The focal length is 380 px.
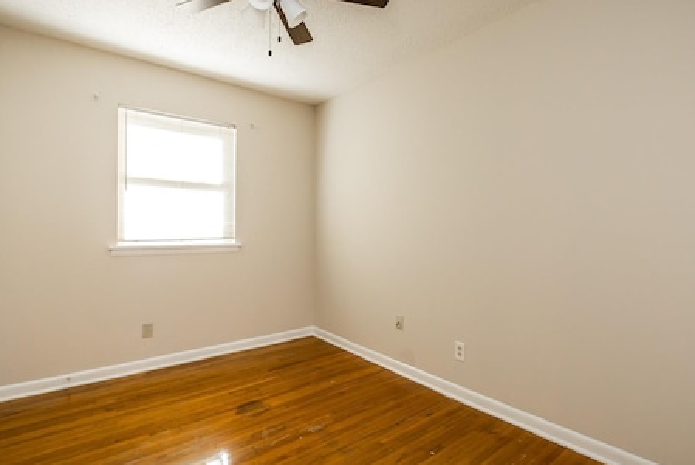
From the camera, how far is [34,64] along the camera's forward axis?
288 cm

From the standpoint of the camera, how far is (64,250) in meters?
3.01

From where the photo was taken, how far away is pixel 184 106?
11.4 ft

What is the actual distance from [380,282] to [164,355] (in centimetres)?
193

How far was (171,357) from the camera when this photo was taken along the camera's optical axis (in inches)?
135

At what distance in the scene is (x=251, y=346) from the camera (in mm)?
3857

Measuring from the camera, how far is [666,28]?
1.68 metres

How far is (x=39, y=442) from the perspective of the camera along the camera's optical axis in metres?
2.31

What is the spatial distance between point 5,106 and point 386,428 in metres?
3.30

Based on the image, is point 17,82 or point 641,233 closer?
point 641,233

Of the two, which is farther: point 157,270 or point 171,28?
point 157,270

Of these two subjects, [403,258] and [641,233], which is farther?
[403,258]

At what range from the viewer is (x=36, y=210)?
2909 millimetres

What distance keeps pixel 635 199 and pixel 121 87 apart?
363 cm

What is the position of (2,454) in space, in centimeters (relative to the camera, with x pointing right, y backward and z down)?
(-180, -219, 117)

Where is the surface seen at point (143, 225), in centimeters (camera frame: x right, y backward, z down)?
(-168, -336, -6)

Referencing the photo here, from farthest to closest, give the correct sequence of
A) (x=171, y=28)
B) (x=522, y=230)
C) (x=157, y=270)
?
1. (x=157, y=270)
2. (x=171, y=28)
3. (x=522, y=230)

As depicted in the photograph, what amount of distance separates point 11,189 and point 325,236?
2459mm

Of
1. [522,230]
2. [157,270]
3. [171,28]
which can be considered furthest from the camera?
[157,270]

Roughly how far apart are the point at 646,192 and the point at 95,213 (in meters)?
3.63

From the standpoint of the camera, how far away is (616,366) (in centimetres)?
187

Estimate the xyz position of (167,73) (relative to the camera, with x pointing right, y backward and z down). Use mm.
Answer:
(-1497, -3389, -1345)

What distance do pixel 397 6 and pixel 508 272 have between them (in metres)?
1.77
